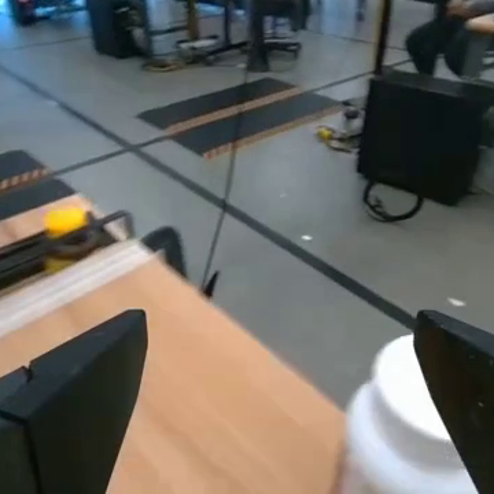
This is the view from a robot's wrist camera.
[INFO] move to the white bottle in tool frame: 5 cm to the right, 8 cm down and 4 cm forward
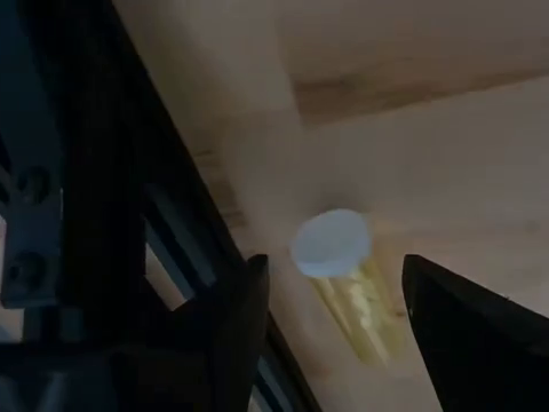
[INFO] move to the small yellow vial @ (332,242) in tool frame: 0 cm to the left, 0 cm up and 2 cm forward
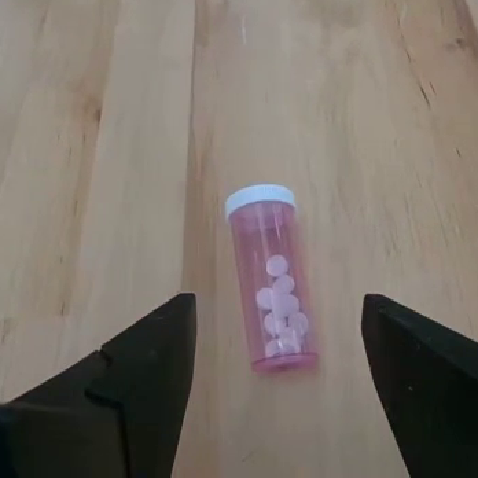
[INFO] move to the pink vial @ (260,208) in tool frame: 1 cm to the left, 1 cm up and 6 cm forward
